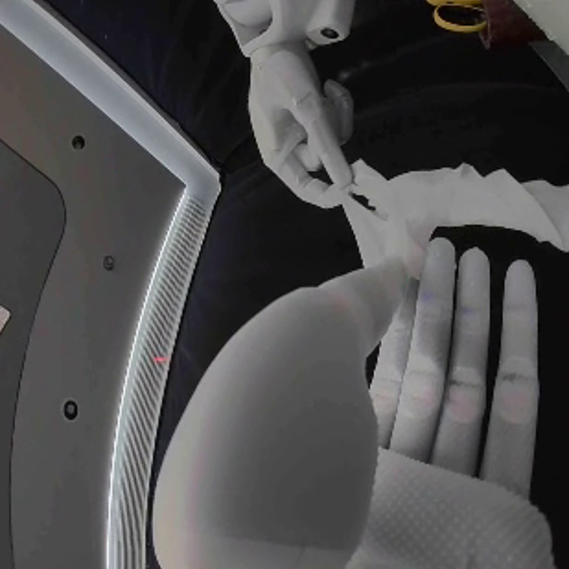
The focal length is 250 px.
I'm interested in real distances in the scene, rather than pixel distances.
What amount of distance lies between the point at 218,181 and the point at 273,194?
65.7 centimetres

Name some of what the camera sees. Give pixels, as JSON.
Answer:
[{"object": "mask", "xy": [463, 205]}]

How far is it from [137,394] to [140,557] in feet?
2.489

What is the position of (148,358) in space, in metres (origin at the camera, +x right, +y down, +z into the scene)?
(-0.766, 0.298, 1.279)

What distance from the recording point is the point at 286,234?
0.975 meters

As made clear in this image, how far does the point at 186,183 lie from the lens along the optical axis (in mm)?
1470

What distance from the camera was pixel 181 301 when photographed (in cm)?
143.8

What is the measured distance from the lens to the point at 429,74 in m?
0.735

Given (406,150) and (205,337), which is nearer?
(406,150)

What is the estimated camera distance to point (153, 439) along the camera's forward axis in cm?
122.6

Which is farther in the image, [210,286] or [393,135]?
[210,286]

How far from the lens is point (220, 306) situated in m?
1.138

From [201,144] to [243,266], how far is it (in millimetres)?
846

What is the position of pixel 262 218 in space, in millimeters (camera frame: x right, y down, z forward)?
(-103, -241, 1141)

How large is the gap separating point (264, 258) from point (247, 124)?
0.736m

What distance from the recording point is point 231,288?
1.122 meters

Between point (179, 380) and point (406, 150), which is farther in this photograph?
point (179, 380)

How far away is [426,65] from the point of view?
74.7 cm
